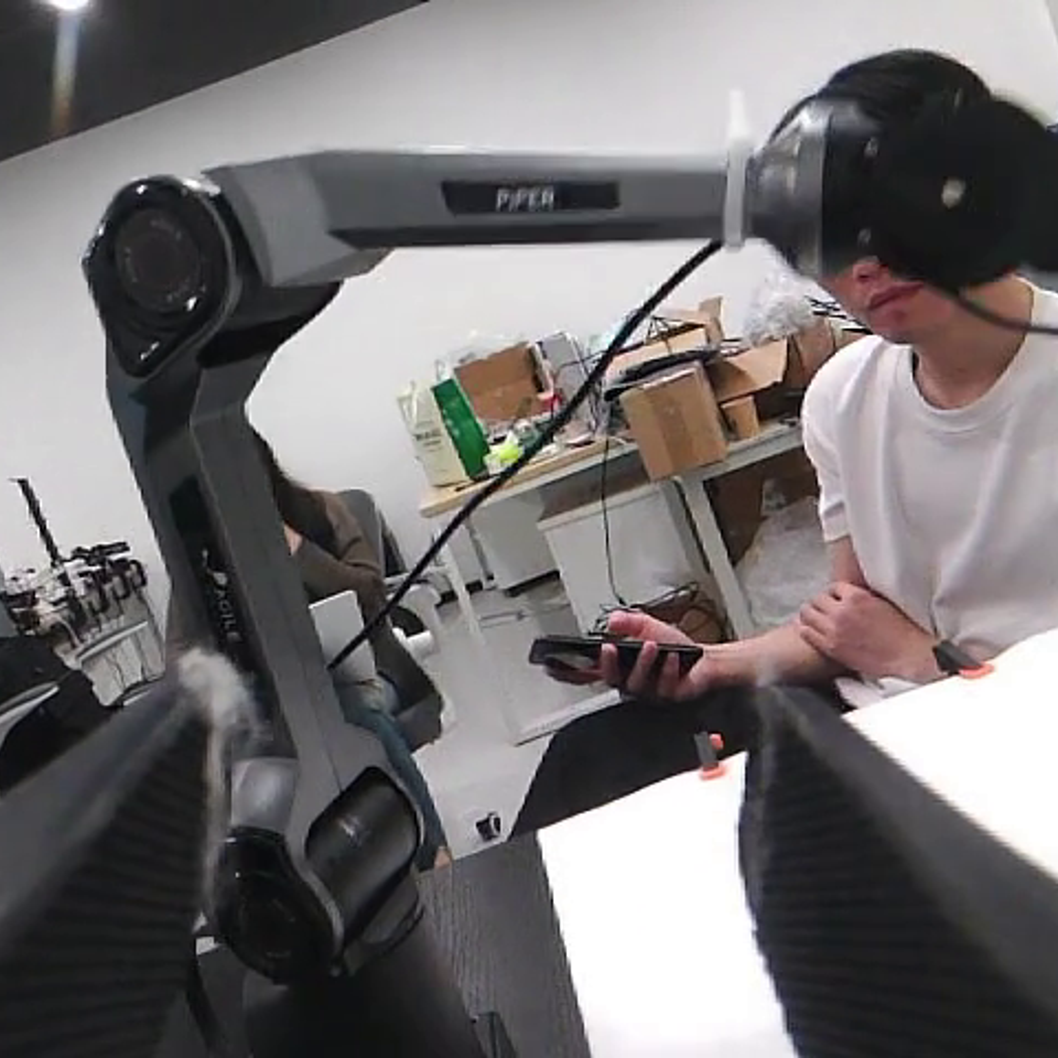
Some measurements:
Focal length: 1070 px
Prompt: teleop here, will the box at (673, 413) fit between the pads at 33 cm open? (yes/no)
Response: Yes

